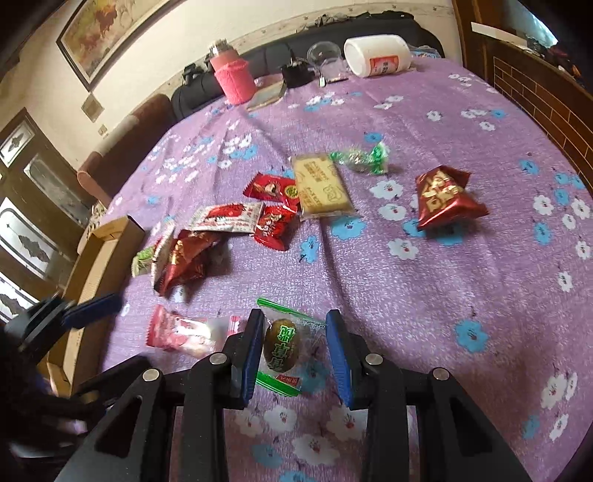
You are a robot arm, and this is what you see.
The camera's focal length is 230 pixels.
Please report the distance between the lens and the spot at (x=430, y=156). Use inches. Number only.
6.9

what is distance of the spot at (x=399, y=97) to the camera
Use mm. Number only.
245

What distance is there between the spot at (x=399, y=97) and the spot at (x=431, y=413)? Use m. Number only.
0.359

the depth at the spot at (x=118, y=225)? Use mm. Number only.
283

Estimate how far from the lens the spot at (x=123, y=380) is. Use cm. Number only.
8.8

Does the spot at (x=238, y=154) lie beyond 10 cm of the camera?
Yes

